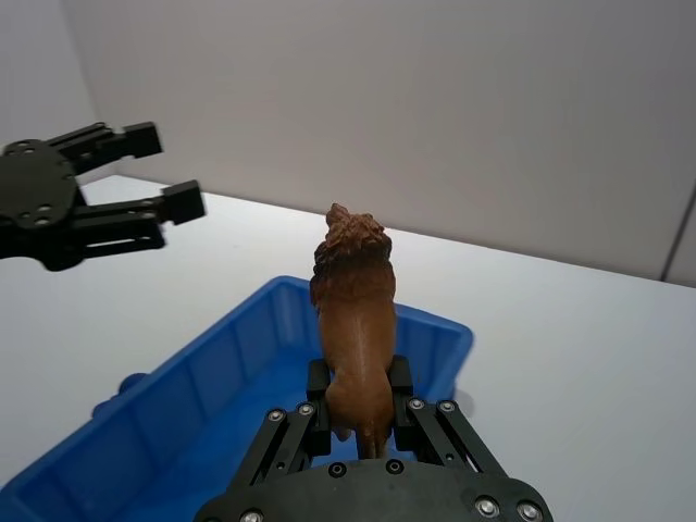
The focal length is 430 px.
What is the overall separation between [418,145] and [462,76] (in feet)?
0.320

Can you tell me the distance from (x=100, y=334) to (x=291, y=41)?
429 millimetres

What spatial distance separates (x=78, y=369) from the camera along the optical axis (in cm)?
40.2

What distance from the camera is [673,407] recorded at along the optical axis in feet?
1.091

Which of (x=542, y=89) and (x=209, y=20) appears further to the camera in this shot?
(x=209, y=20)

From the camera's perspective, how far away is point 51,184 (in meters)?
0.205

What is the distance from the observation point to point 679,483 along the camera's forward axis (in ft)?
0.922

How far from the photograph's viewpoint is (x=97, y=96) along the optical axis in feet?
2.626

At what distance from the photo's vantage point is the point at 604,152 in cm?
45.5

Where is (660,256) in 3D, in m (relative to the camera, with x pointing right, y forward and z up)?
(0.353, 0.476, 0.006)

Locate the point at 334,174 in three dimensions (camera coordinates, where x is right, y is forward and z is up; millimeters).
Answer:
(-17, 634, 129)

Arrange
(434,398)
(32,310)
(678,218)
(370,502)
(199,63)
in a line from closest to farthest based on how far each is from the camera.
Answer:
(370,502) < (434,398) < (678,218) < (32,310) < (199,63)

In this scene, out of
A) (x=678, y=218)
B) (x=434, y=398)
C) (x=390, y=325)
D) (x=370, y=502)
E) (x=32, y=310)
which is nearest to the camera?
(x=370, y=502)

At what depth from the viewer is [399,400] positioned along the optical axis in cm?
14.5

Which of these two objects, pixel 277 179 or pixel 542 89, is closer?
pixel 542 89

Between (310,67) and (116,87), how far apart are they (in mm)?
415

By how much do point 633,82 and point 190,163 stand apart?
0.661 m

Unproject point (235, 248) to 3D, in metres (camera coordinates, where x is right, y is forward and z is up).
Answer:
(-0.151, 0.584, 0.018)

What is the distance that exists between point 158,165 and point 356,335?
0.783 meters

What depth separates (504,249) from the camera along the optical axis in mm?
561

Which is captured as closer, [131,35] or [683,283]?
[683,283]

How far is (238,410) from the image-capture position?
33.9 centimetres

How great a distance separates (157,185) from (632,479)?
814 mm
